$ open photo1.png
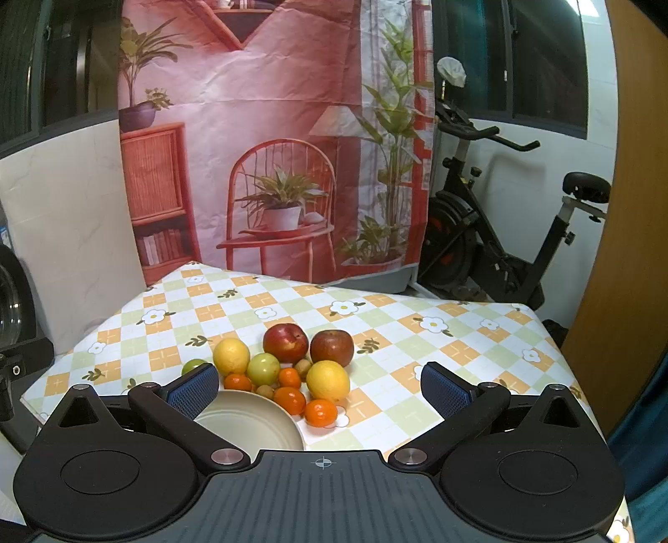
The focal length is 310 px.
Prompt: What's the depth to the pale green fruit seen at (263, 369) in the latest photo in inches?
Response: Depth: 16.1 inches.

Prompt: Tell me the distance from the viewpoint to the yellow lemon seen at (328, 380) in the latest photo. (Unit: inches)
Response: About 14.9 inches from the camera.

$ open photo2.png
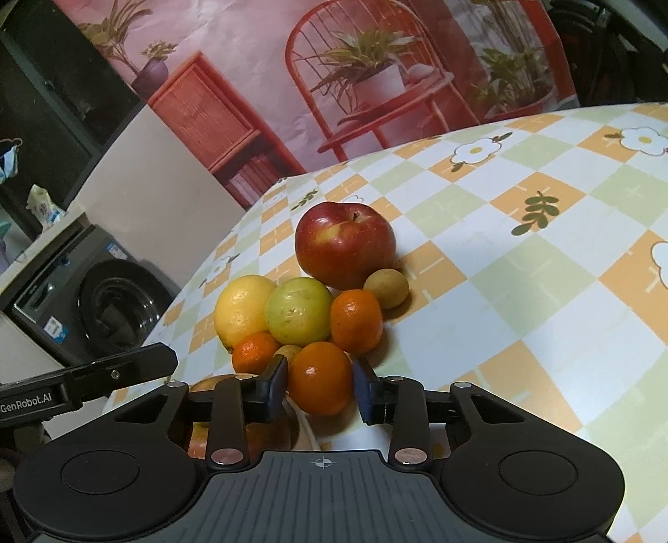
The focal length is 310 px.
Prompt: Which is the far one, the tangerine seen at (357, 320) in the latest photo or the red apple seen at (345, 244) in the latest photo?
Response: The red apple is the more distant one.

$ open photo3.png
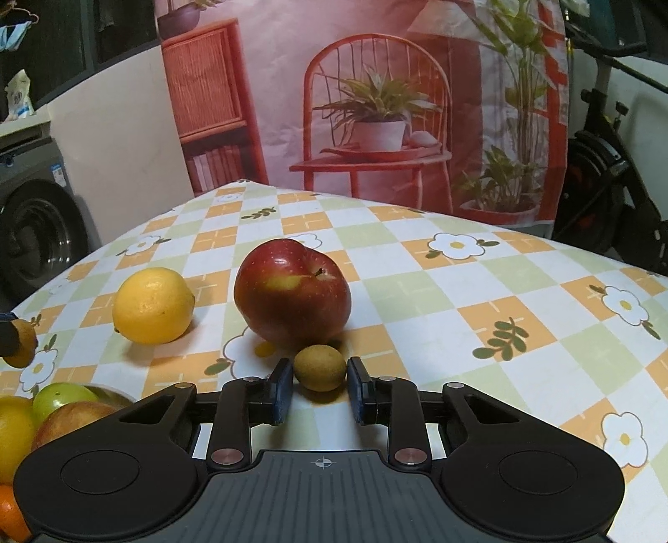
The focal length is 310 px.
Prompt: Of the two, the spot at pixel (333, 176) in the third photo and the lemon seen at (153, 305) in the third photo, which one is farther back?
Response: The spot at pixel (333, 176) in the third photo.

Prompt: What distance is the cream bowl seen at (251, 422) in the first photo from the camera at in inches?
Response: Approximately 14.2 inches.

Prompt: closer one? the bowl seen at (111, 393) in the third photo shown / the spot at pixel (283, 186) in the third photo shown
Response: It looks like the bowl seen at (111, 393) in the third photo shown is nearer.

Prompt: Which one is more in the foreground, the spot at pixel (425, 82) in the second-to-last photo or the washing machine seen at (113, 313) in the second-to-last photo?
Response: The spot at pixel (425, 82) in the second-to-last photo is closer.

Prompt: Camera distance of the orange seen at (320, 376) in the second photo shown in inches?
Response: That's 5.2 inches.

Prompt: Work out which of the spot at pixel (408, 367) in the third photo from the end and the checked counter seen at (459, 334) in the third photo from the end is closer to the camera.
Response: Going with the spot at pixel (408, 367) in the third photo from the end.

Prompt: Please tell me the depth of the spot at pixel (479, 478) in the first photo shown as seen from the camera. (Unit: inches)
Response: I'd say 1.8 inches.

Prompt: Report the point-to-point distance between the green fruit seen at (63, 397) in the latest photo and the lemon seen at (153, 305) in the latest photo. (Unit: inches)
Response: Roughly 3.3 inches.

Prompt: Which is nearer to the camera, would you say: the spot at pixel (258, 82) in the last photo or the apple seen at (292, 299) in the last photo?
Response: The apple seen at (292, 299) in the last photo is closest.

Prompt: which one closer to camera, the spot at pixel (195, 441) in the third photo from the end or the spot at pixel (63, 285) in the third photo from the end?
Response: The nearer one is the spot at pixel (195, 441) in the third photo from the end.

